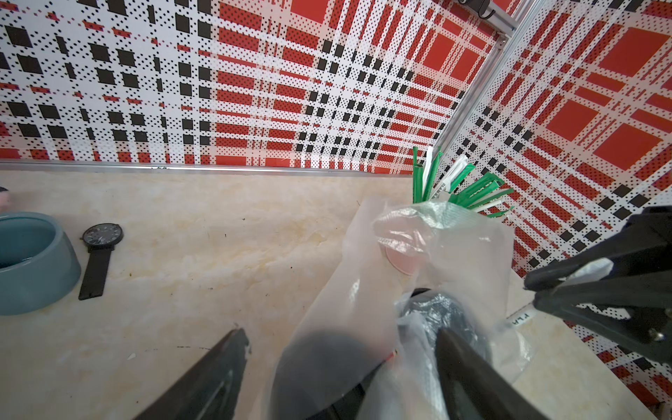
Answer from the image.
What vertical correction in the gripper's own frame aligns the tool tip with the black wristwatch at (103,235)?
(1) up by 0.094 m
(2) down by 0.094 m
(2) down by 0.094 m
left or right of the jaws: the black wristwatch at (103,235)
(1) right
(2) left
(2) left
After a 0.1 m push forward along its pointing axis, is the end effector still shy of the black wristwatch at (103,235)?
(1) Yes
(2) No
(1) Yes
